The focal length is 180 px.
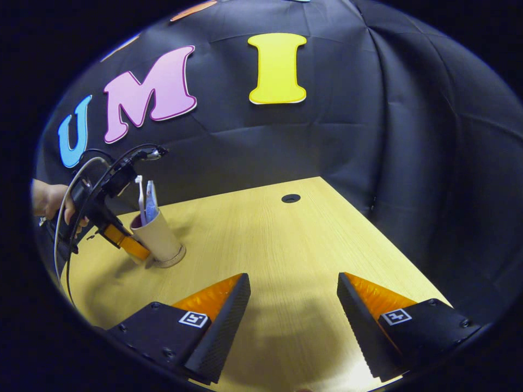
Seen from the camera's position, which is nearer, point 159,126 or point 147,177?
point 159,126

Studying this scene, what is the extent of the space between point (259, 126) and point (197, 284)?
46.7 cm

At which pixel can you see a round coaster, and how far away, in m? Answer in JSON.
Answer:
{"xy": [176, 257], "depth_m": 0.310}

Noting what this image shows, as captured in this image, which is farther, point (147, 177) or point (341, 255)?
point (147, 177)

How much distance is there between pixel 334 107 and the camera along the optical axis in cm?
43.5

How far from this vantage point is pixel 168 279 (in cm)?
25.5

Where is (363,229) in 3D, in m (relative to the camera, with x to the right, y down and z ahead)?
(0.194, 0.073, 0.292)

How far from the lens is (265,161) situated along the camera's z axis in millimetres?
546

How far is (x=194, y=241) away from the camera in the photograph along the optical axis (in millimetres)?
361

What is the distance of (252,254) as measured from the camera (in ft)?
0.97

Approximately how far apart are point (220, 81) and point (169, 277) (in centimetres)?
54.5

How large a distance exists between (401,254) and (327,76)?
0.55m

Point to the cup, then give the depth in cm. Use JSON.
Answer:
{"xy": [162, 237], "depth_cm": 29.7}

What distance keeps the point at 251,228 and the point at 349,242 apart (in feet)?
0.67

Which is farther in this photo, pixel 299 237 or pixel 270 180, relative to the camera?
pixel 270 180

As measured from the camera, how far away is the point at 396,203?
1.448 ft

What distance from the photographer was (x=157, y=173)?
53.2 centimetres

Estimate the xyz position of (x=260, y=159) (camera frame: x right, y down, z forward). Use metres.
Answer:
(-0.006, -0.129, 0.541)

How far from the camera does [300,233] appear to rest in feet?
1.08

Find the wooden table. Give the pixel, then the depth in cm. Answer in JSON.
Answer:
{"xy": [279, 239], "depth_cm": 32.3}
